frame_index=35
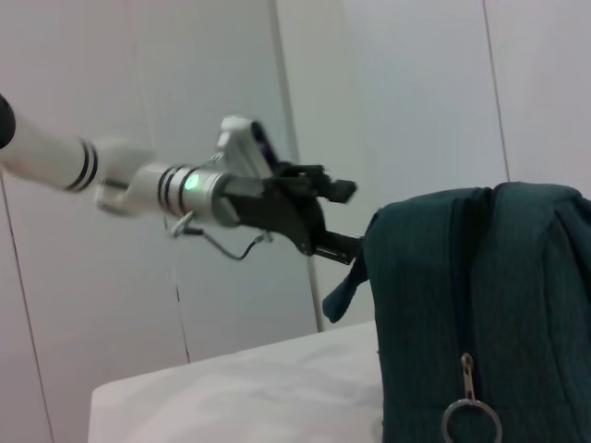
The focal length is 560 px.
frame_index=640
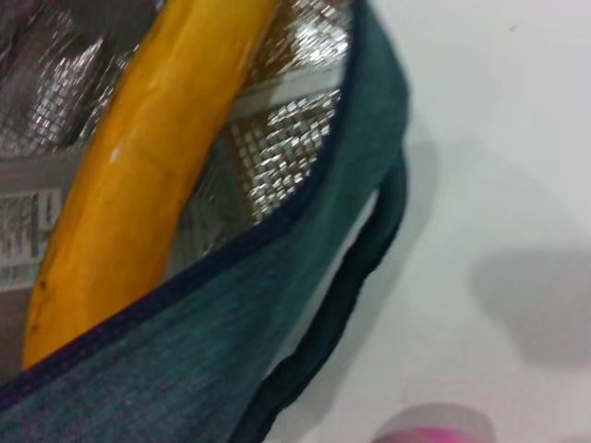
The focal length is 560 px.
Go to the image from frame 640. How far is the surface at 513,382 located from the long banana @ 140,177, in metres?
approx. 0.17 m

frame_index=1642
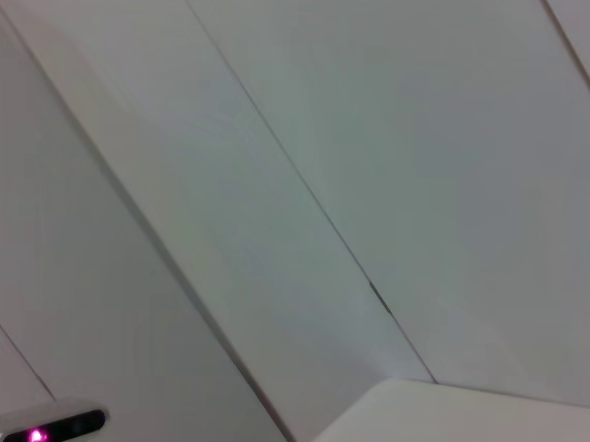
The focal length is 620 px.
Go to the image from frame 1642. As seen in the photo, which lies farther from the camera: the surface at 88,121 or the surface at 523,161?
the surface at 88,121

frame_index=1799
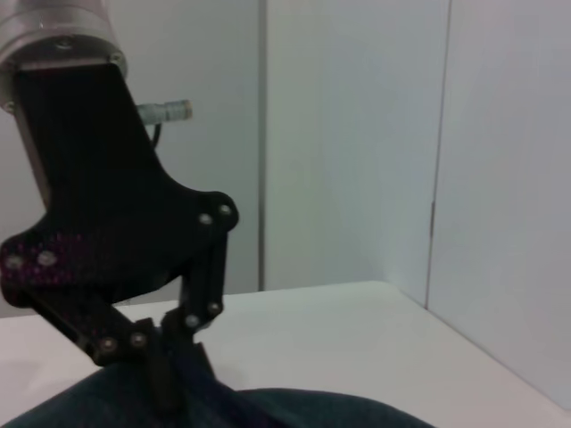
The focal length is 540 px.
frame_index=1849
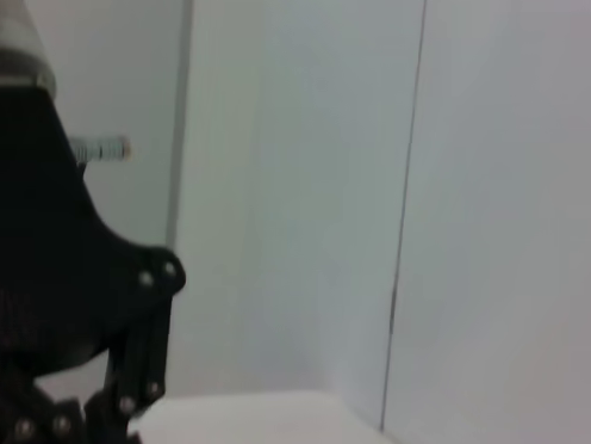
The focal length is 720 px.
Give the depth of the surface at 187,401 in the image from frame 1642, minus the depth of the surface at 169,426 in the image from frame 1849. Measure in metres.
0.75 m

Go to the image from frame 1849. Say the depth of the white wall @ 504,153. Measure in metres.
approx. 0.60 m

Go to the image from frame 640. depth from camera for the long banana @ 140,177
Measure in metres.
approx. 0.20 m

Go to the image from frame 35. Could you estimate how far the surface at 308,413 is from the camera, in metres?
approx. 0.53 m

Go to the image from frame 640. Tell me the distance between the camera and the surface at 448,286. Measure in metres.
approx. 0.26 m

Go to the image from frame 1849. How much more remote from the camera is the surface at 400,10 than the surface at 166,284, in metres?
approx. 0.51 m

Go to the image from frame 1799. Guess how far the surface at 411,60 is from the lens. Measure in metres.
approx. 0.71 m

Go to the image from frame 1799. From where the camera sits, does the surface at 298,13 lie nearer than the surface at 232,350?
nope

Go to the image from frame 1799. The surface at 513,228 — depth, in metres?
approx. 0.57 m

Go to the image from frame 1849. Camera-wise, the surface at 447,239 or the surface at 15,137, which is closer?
the surface at 15,137

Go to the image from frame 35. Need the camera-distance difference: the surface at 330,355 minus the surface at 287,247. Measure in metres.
approx. -0.85 m

